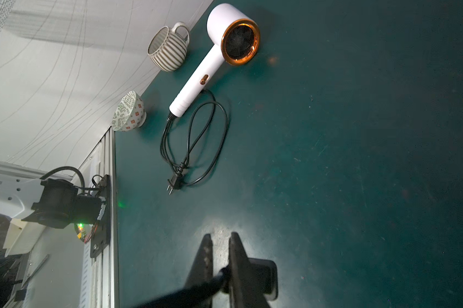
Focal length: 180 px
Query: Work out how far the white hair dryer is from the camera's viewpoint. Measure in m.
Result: about 0.336 m
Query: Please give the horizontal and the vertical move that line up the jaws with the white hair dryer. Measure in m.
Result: right 0.025 m and up 0.105 m
